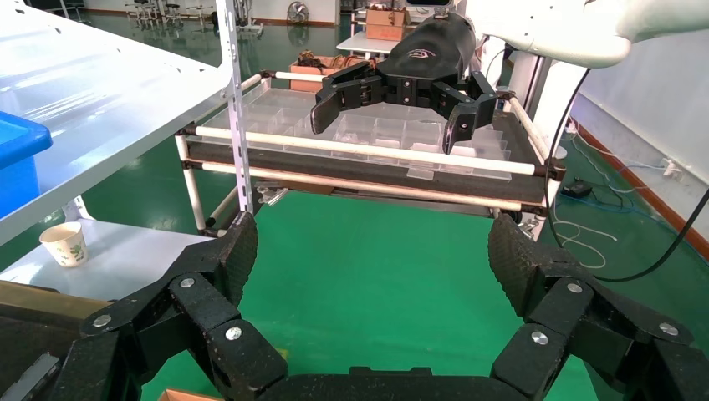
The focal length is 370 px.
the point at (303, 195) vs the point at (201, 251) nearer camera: The point at (201, 251)
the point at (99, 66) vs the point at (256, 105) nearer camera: The point at (99, 66)
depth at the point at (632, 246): 2.01 m
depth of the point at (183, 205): 2.04 m
